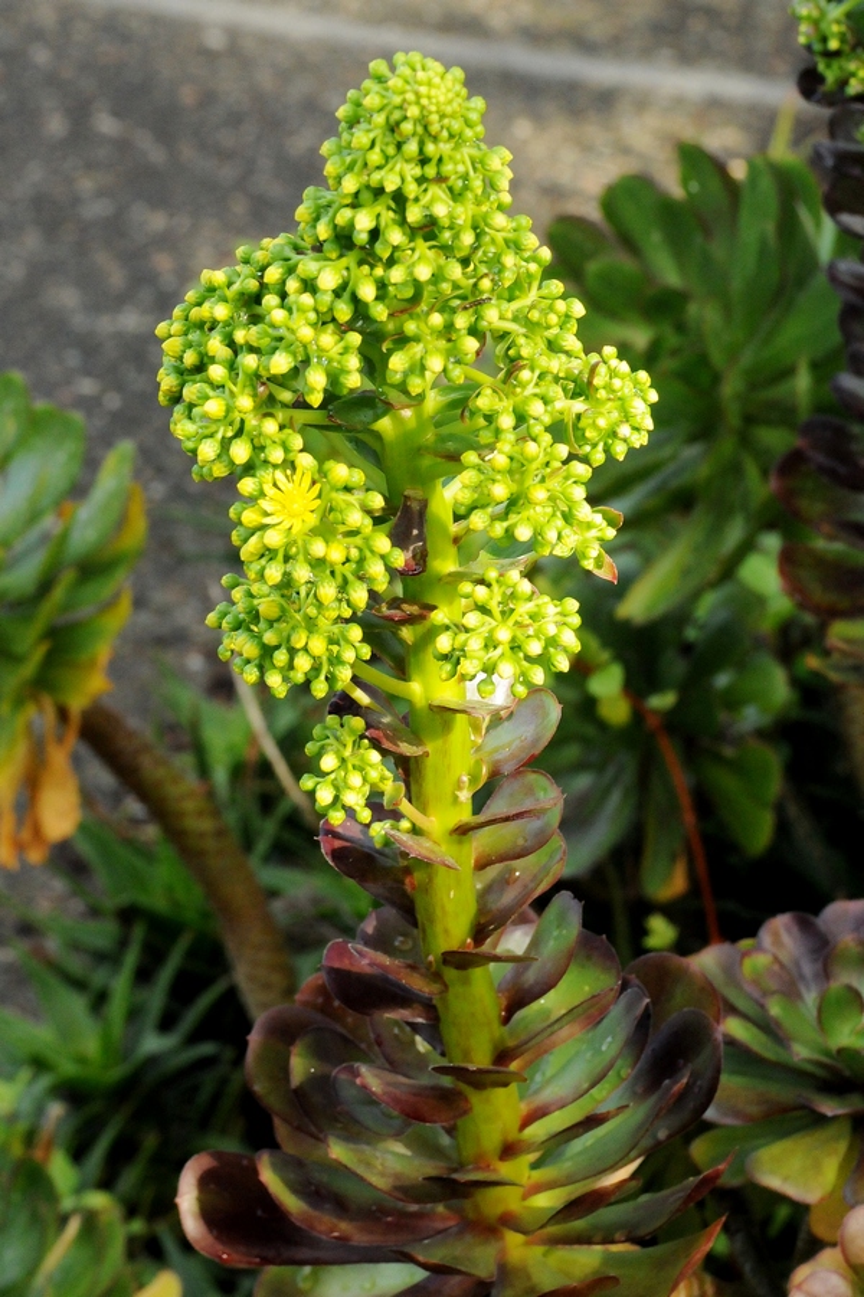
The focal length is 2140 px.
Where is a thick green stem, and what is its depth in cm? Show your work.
Pixel: (450, 884)
Edge pixels: (415, 458), (490, 1212)
Span in pixels = √((490 − 415)² + (1212 − 458)²) = 758 px
Physical span ≈ 24.9 cm
Distance from the camera = focal length × physical span ÷ span in pixels = 2140 × 24.9 ÷ 758 = 70.3 cm
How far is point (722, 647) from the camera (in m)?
1.168
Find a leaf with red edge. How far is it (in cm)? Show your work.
Pixel: (248, 1218)
Edge pixels: (180, 1183), (385, 1258)
Span in pixels = √((385 − 180)² + (1258 − 1183)²) = 218 px
Physical span ≈ 7.8 cm
Distance from the camera = focal length × physical span ÷ span in pixels = 2140 × 7.8 ÷ 218 = 76.6 cm
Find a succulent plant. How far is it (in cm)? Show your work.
Pixel: (704, 354)
Edge pixels: (683, 609), (717, 160)
Span in pixels = √((717 − 683)² + (609 − 160)²) = 450 px
Physical span ≈ 24.0 cm
Distance from the camera = focal length × physical span ÷ span in pixels = 2140 × 24.0 ÷ 450 = 114.1 cm
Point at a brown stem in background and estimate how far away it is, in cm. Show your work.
Pixel: (199, 855)
Edge pixels: (101, 703), (288, 996)
Span in pixels = √((288 − 101)² + (996 − 703)²) = 348 px
Physical span ≈ 18.0 cm
Distance from the camera = focal length × physical span ÷ span in pixels = 2140 × 18.0 ÷ 348 = 110.7 cm
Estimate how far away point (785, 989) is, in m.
0.815
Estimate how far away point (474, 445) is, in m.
0.645
